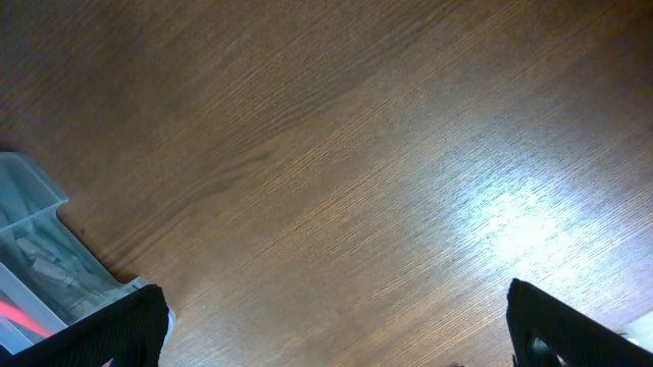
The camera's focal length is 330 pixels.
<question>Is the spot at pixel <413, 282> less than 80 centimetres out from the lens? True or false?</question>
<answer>True</answer>
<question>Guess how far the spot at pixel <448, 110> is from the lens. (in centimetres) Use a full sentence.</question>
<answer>The range from the camera to the spot at pixel <448, 110> is 31.0 centimetres.</answer>
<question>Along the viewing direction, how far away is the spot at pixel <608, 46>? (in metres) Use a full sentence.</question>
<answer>From the lens, the spot at pixel <608, 46> is about 0.294 metres away.</answer>
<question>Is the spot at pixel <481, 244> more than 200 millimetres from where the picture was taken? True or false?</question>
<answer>True</answer>
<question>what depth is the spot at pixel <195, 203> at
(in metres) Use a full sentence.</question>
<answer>Looking through the camera, the spot at pixel <195, 203> is about 0.335 metres away.</answer>
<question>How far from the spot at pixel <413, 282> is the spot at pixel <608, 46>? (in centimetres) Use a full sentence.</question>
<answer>The real-world distance between the spot at pixel <608, 46> and the spot at pixel <413, 282> is approximately 28.5 centimetres.</answer>
